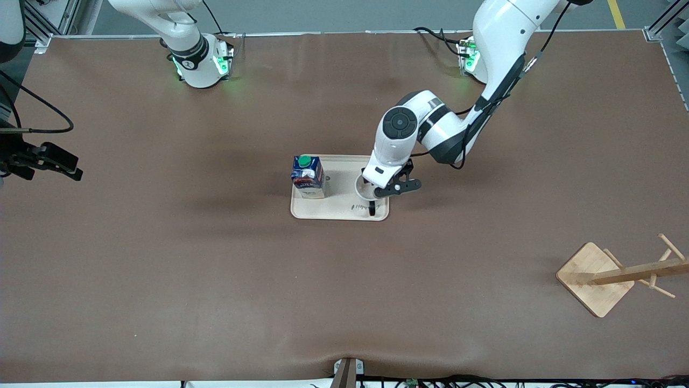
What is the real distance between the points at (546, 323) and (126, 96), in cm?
155.0
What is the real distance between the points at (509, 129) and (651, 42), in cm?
70.1
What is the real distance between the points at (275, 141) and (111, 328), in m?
0.731
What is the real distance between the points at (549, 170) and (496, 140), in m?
0.188
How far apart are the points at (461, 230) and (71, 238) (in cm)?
119.9
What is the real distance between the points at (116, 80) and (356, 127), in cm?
90.3
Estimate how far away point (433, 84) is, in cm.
127.1
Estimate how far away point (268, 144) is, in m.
1.202
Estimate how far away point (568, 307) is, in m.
0.999
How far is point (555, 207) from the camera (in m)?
1.100
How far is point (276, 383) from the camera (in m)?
0.944
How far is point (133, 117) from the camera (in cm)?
124.6
